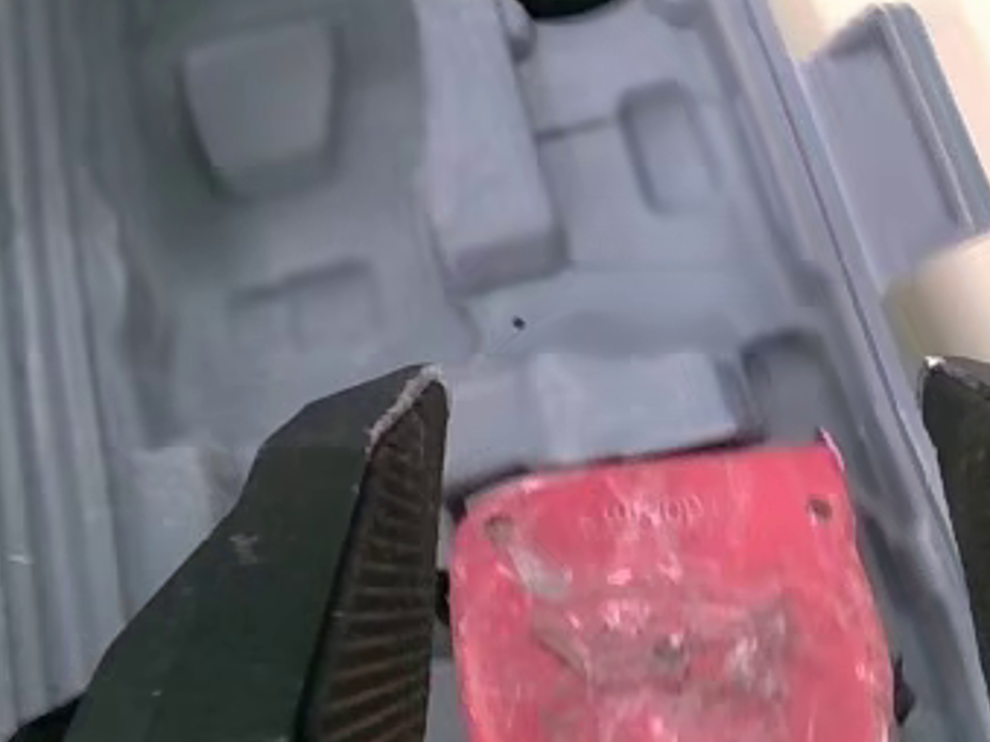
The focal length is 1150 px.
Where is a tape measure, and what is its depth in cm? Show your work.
Position in the image: (670, 661)
Opposite edges: (462, 704), (888, 651)
Size in pixels = sqrt((888 - 462)^2 + (704 - 651)^2) = 429 px
Real size ≈ 5.7 cm
Distance = focal length * real size / size in pixels = 1150 * 5.7 / 429 = 15.3 cm
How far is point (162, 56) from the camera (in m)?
0.198
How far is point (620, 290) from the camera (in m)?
0.184
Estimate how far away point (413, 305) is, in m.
0.184
